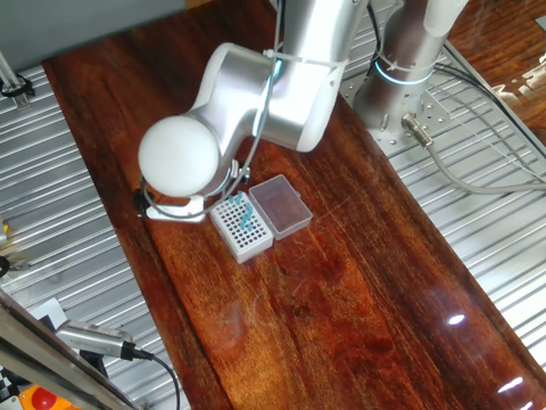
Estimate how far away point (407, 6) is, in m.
0.939
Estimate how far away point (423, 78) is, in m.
1.076
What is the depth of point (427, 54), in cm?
100.9
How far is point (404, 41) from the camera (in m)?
0.994
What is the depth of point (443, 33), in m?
0.975
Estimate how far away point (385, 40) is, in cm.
104.0
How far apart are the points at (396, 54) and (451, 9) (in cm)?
14.2
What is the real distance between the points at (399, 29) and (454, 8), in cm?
10.6
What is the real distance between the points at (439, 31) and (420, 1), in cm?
8.4
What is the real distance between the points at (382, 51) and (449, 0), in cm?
19.7
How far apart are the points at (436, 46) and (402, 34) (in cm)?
7.1
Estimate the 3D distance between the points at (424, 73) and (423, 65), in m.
0.029
